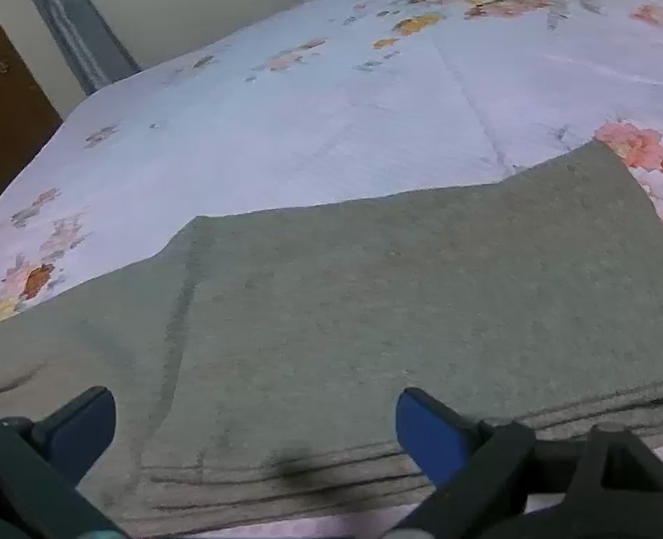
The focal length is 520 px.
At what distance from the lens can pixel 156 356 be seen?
1.092 ft

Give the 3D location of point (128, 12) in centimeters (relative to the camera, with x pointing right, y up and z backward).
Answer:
(-72.5, 96.4, -166.8)

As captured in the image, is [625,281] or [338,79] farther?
[338,79]

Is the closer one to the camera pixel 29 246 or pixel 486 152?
pixel 486 152

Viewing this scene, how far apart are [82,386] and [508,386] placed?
28.3 centimetres

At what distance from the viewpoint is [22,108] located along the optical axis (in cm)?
188.7

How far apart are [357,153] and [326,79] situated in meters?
0.235

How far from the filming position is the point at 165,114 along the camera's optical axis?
34.28 inches

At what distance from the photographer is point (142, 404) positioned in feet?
0.991

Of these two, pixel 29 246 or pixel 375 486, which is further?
pixel 29 246

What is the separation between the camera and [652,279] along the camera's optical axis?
226 millimetres

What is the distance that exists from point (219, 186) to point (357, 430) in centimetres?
34.8

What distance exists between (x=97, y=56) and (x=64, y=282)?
1.468 meters

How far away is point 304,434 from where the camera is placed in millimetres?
244

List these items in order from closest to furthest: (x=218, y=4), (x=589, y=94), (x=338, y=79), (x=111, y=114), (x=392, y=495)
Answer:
(x=392, y=495) < (x=589, y=94) < (x=338, y=79) < (x=111, y=114) < (x=218, y=4)

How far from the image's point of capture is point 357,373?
0.263m

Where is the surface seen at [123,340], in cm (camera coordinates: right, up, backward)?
(-15.1, -5.2, -35.8)

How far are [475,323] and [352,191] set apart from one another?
0.585ft

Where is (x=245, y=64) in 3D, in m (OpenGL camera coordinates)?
(-0.147, 0.369, -0.883)

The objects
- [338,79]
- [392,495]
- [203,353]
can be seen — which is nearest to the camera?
[392,495]

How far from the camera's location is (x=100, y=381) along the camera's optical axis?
333 mm

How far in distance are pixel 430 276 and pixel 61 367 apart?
283 mm

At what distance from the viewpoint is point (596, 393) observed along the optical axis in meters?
0.199
